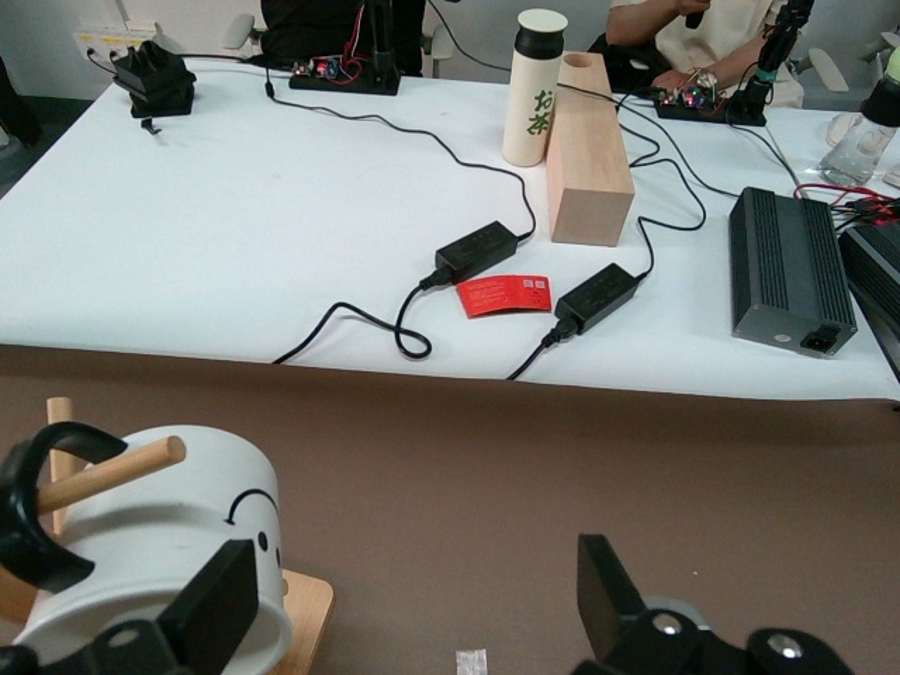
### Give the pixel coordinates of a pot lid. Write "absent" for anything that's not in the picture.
absent

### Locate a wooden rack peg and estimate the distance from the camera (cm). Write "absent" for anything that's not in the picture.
<111, 481>, 18.0 cm

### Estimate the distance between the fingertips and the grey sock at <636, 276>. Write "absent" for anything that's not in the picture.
absent

